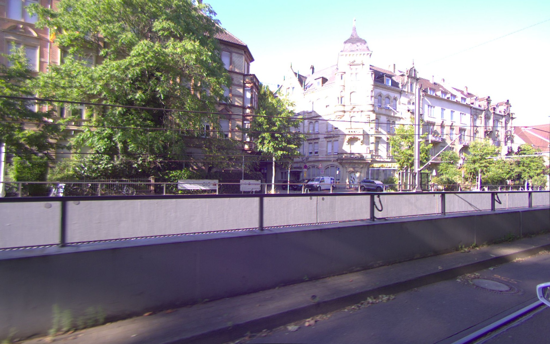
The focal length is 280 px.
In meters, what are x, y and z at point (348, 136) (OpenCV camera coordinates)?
(10.79, -5.37, 42.45)

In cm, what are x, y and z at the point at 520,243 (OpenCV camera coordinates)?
(516, 142, 599)

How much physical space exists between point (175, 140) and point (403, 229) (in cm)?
2139

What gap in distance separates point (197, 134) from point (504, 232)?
23.4 metres

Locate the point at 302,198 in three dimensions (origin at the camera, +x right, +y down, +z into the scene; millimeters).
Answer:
(1177, 1093, 13323)

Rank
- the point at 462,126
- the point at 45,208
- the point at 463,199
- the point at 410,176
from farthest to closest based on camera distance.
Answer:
the point at 462,126
the point at 463,199
the point at 410,176
the point at 45,208

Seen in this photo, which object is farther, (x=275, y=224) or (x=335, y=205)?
(x=335, y=205)

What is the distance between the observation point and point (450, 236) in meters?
5.45

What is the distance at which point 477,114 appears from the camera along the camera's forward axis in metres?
59.2

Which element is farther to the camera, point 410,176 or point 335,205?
point 410,176

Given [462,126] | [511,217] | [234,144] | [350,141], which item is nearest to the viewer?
[511,217]

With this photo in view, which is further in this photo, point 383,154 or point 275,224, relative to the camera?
point 383,154

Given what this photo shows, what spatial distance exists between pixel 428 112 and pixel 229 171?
138 ft

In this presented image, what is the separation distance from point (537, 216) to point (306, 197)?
26.7 ft

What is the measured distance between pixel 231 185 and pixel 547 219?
21.1m

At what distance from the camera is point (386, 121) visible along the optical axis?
45011 mm

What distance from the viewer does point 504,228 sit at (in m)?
6.64

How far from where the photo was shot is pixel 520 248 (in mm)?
5776

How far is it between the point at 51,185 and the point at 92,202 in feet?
34.1

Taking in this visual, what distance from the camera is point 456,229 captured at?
555 cm

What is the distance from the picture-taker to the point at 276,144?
22352 millimetres

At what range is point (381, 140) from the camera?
145 ft

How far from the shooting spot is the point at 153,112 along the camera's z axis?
2206 cm
